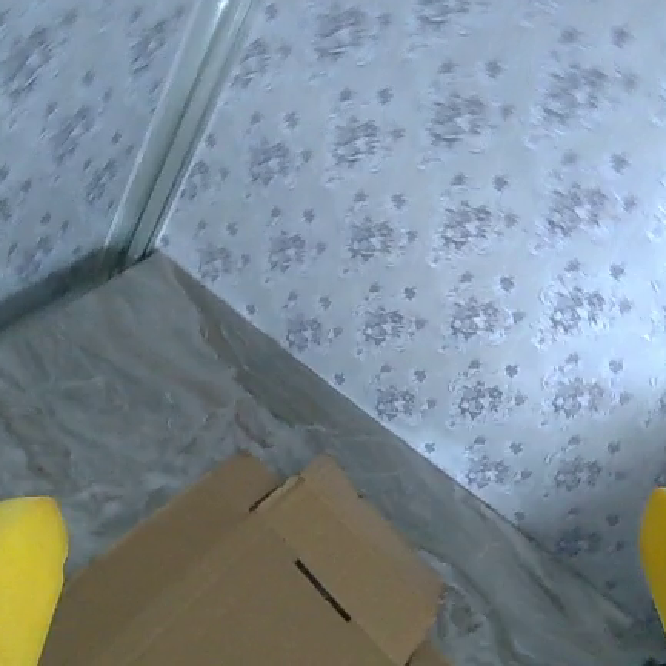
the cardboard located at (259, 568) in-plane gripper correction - 6.3 centimetres to the left, 29.6 centimetres down.
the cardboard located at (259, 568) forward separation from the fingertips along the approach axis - 24.3 centimetres.
